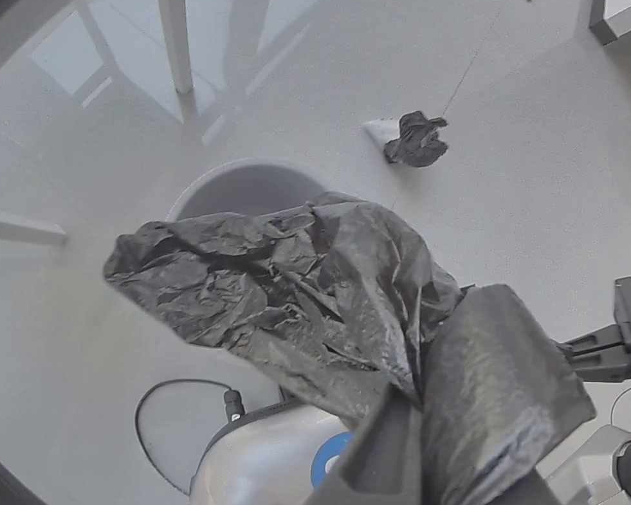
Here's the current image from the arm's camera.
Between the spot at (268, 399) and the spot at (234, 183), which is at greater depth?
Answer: The spot at (268, 399) lies farther out.
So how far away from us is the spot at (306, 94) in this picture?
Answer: Depth: 24.8 inches.
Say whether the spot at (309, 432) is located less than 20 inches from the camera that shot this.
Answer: Yes.
